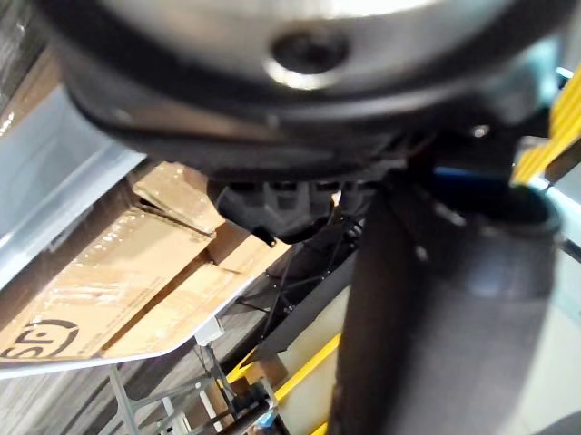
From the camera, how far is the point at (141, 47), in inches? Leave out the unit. 1.7
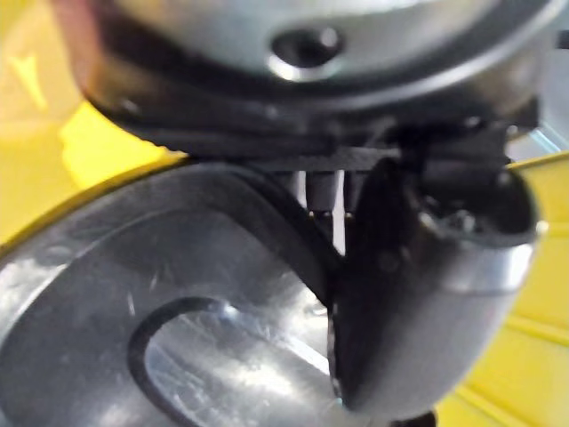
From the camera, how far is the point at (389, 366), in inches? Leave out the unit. 2.4
